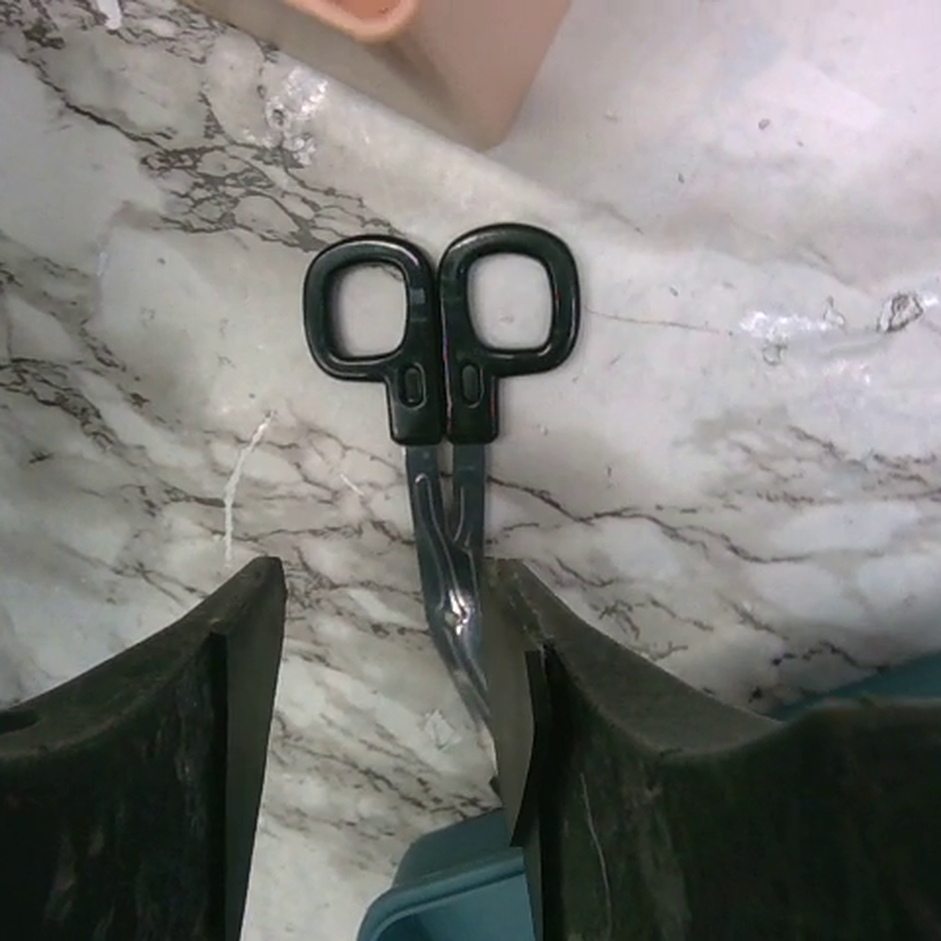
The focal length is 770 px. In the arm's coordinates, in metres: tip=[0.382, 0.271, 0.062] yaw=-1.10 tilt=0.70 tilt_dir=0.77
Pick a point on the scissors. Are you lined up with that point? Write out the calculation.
Scissors: pixel (442, 377)
Where the gripper would land if lowered straight down: (424, 515)
Gap right in the picture ≈ 0.004 m
Gap up in the picture ≈ 0.033 m
Picture right, in the arm's axes = (cos(yaw), sin(yaw)) = (cos(-1.10), sin(-1.10)) = (0.454, -0.891)
Picture up, in the arm's axes = (-sin(yaw), cos(yaw)) = (0.891, 0.454)
Move = gap right × picture right + gap up × picture up = 0.004 × (0.454, -0.891) + 0.033 × (0.891, 0.454) = (0.031, 0.011) m
Goal = tip + move = (0.382, 0.271) + (0.031, 0.011) = (0.413, 0.282) m
Length of the move = √(0.031² + 0.011²) = 0.033 m
Lined up (within 0.02 m)? 0.033 ≥ 0.02, so no
